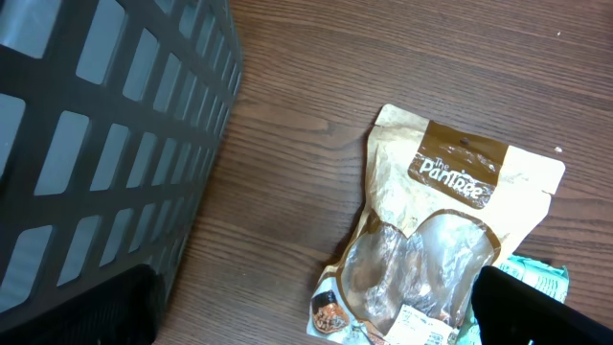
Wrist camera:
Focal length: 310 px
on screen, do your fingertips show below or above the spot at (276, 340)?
above
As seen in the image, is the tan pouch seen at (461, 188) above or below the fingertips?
above
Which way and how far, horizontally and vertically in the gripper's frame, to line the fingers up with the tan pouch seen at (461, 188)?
right 13.5 centimetres; down 5.9 centimetres
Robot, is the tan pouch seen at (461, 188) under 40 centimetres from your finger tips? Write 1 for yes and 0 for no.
1
